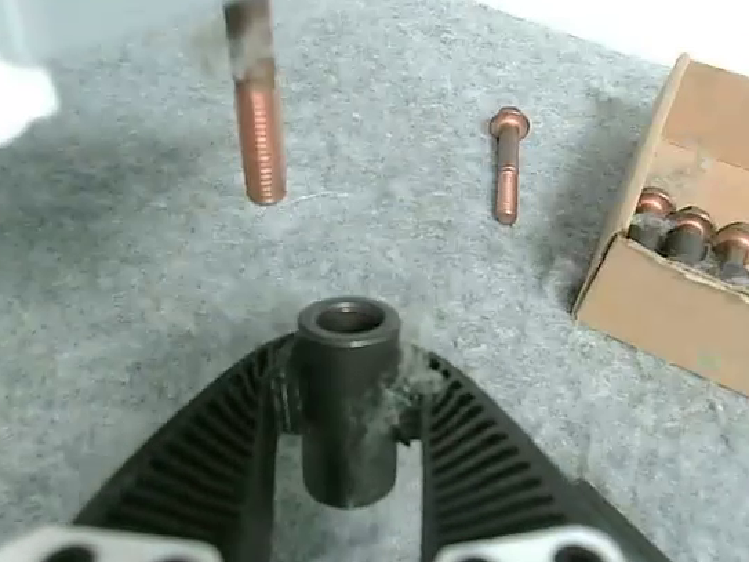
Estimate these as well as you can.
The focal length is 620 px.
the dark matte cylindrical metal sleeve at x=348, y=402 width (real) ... 16 mm
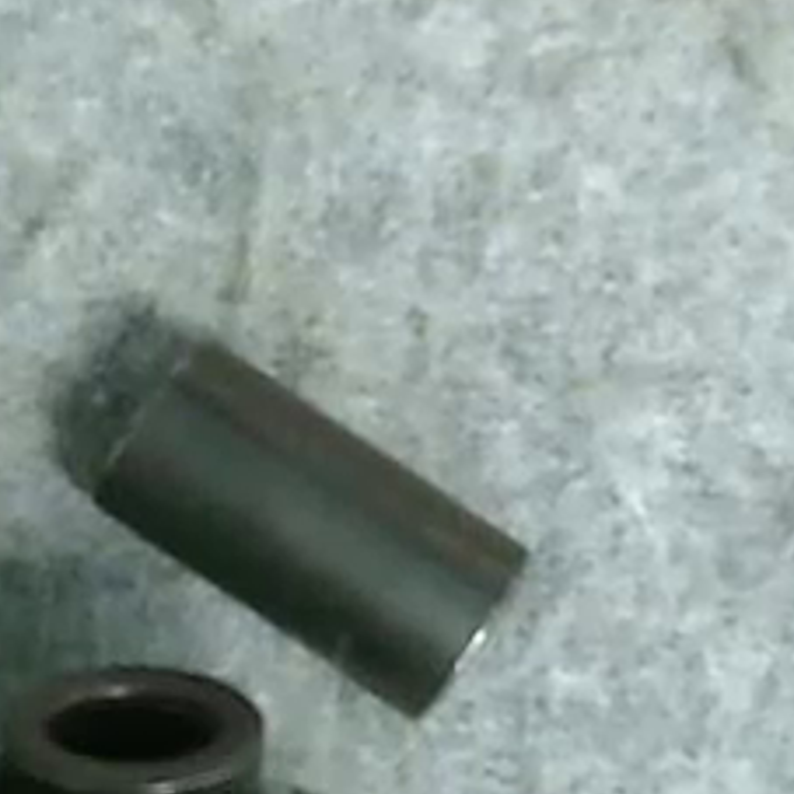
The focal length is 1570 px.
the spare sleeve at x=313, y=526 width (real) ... 16 mm
